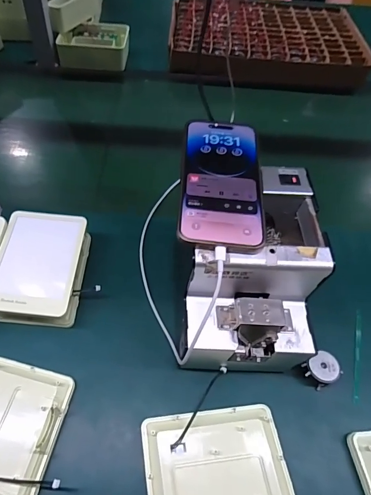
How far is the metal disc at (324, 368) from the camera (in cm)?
38.0
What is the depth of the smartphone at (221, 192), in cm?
33.8
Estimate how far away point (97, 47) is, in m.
0.72
